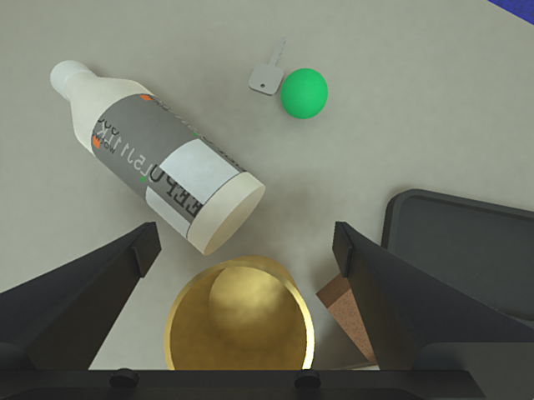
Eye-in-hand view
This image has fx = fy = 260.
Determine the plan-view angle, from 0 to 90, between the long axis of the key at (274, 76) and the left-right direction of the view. 68°
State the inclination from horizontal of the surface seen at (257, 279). 0°
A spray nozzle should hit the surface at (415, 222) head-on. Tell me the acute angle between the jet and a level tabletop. 90°
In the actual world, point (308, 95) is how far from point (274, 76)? 2.3 in
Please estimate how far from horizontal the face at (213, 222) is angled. 16°
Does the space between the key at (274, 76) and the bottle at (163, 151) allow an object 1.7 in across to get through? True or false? true
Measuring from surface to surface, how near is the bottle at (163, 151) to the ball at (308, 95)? 2.5 in
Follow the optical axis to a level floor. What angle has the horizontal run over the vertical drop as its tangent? 10°
